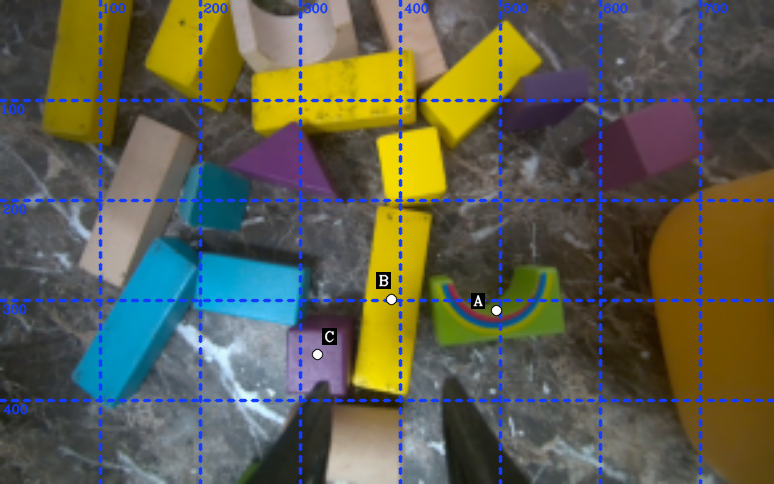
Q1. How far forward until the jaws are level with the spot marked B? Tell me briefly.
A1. About 0.053m along the axis.

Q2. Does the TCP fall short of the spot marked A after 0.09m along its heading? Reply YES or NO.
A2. NO

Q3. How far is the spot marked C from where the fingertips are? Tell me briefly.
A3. The gap is 0.048m.

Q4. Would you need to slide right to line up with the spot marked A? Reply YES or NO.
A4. YES

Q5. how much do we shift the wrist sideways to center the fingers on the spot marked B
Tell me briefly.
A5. For the spot marked B: 0.002m to the right.

